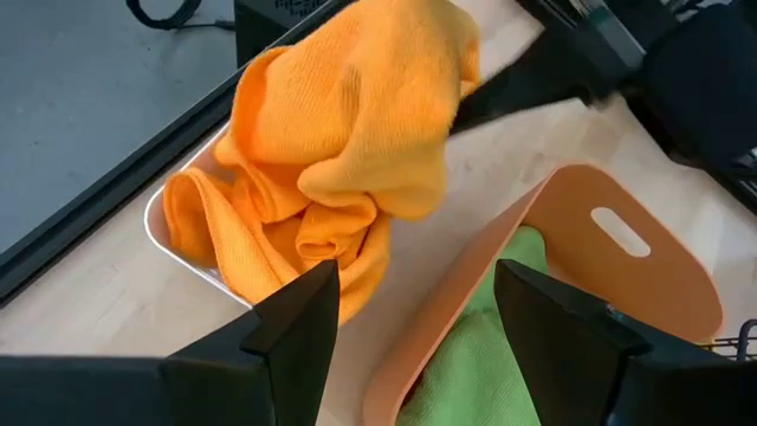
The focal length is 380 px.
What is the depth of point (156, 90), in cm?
126.4
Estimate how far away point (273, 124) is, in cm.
18.6
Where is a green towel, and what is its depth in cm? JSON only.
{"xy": [471, 392], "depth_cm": 26.8}
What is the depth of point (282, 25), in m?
0.68
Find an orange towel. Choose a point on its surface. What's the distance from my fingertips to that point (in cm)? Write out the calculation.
Where the fingertips would meet: at (417, 285), depth ≈ 11.0 cm
Orange towel: at (329, 148), depth ≈ 17.6 cm
Ahead = object depth - fingertip depth = 17.6 - 11.0 = 6.6 cm
Right of the fingertips ≈ -3.4 cm
Down from the fingertips ≈ -5.1 cm
Total distance = √(ahead² + right² + down²) = √(6.6² + (-3.4)² + (-5.1)²) = 9.0 cm
